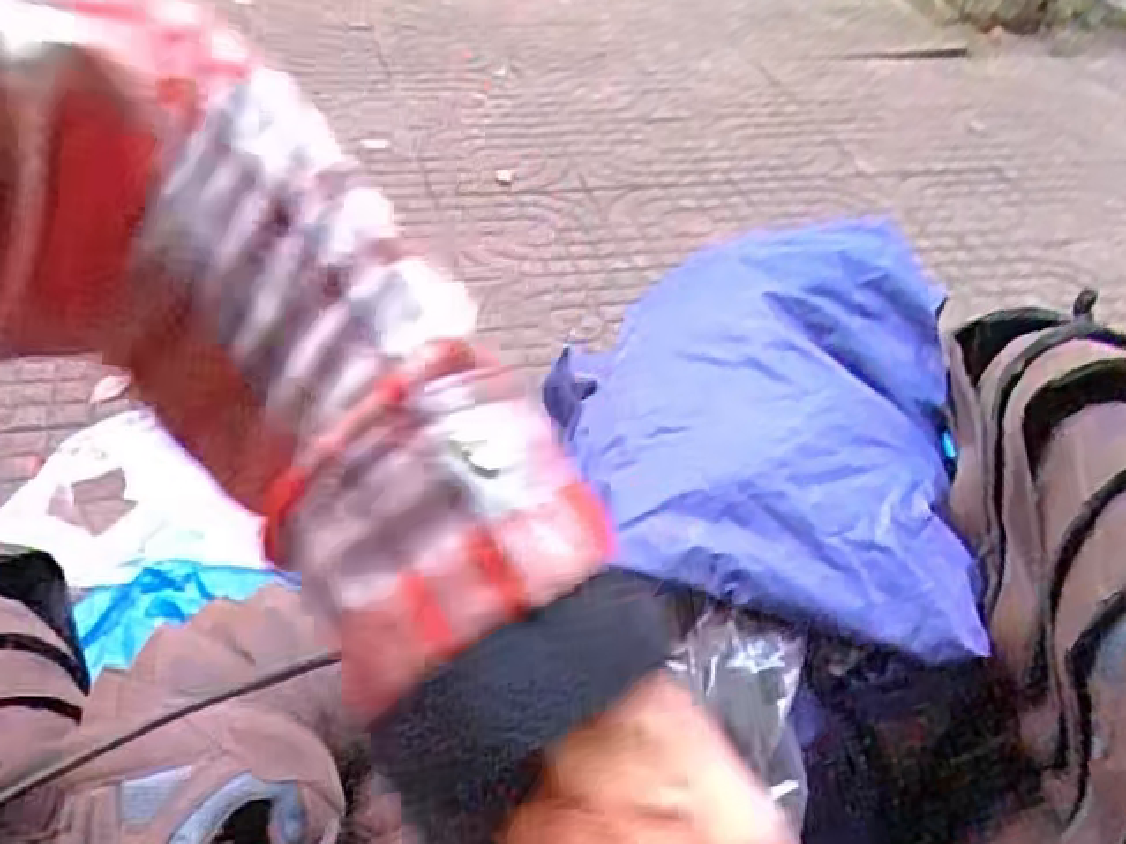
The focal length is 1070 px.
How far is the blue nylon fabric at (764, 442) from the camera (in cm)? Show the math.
Opposite edges: (543, 391), (947, 391)
Real size ≈ 26.9 cm
Apparent size = 947 - 543 = 404 px
Distance from the camera = focal length · real size / apparent size = 1070 · 26.9 / 404 = 71.2 cm
